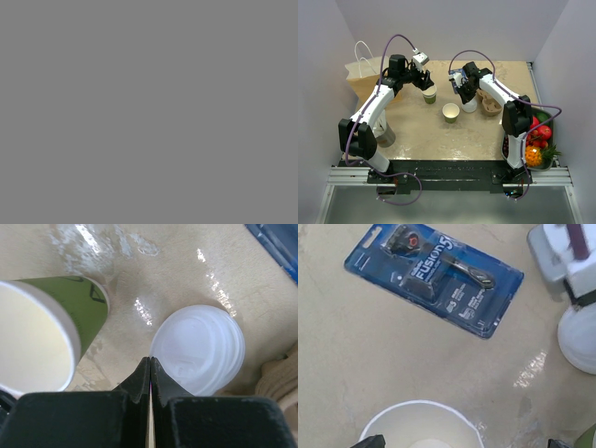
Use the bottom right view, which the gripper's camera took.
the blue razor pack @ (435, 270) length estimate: 20 centimetres.
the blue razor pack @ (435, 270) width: 9 centimetres.
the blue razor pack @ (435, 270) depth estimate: 40 centimetres.
